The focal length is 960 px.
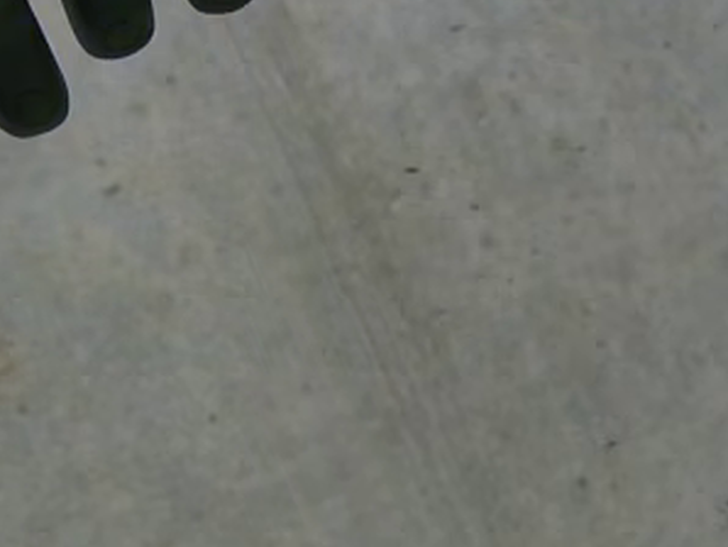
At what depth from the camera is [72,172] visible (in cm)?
66.7

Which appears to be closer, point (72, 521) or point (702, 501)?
point (72, 521)

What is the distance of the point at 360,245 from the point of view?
71.4cm

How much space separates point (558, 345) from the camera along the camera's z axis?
29.23 inches

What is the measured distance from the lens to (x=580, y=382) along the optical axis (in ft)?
2.435

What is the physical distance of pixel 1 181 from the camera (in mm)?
653

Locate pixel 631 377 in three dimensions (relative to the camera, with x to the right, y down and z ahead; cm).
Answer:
(21.4, 8.3, 75.5)

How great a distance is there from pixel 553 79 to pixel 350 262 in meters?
0.234

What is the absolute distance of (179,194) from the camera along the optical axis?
2.245 ft

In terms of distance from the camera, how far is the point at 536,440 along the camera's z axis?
0.724 meters

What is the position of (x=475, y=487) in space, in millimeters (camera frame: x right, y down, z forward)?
(83, 160, 703)

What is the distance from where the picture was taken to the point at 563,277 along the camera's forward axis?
2.477 feet

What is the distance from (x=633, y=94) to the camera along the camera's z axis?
0.805 metres

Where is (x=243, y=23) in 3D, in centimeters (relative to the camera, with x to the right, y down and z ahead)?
(-8.8, -18.2, 72.2)

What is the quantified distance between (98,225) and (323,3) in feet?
0.790

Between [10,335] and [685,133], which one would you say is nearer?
[10,335]

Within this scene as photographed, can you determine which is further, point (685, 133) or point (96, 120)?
point (685, 133)

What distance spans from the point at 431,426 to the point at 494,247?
148mm

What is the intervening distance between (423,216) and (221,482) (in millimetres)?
248

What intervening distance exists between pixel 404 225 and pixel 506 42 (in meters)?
0.180

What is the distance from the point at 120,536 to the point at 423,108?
384 mm
